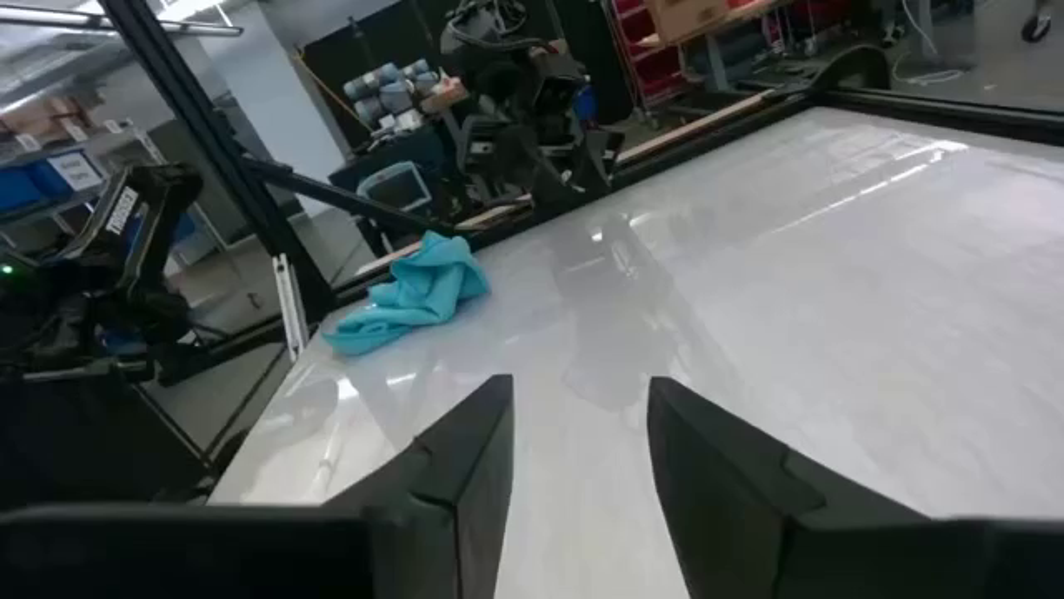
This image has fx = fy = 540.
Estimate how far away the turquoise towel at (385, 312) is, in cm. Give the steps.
Physical size ≈ 18.4 cm
Edge pixels: (336, 348), (470, 253)
Size in the image = √((470 − 336)² + (348 − 253)²) = 164 px
Depth = focal length × physical size ÷ size in the image = 540 × 18.4 ÷ 164 = 60.6 cm
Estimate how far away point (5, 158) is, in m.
3.012
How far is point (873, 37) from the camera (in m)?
3.950
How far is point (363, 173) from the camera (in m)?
2.661
